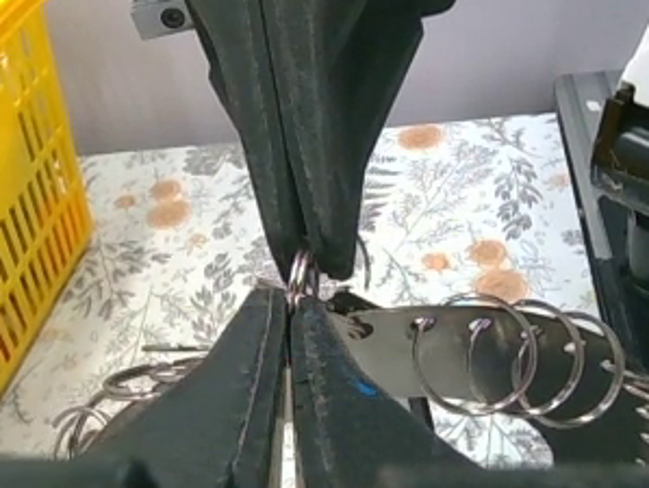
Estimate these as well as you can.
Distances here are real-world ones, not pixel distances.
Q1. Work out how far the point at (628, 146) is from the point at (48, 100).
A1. That's roughly 41.5 cm.

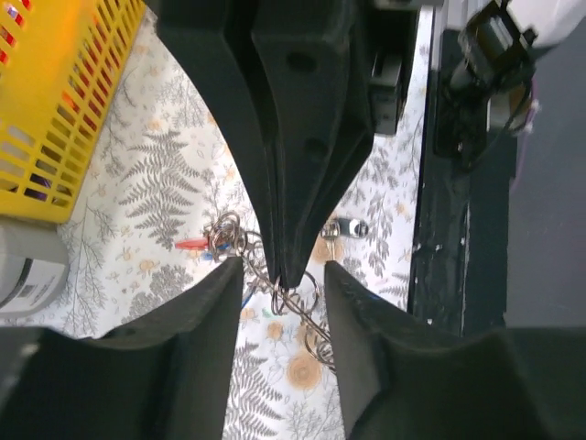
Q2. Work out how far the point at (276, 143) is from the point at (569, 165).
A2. That's roughly 54.6 cm.

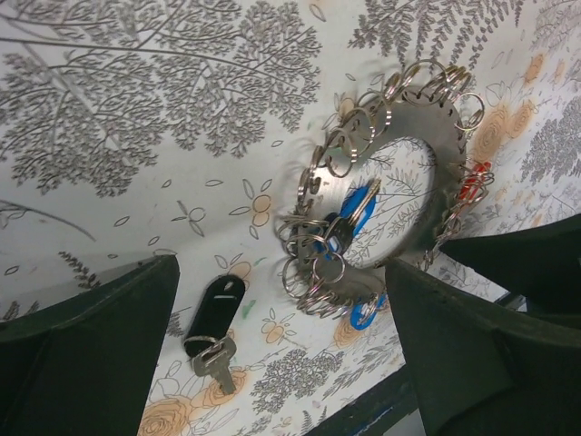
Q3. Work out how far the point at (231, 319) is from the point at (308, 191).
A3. That's roughly 7.7 cm.

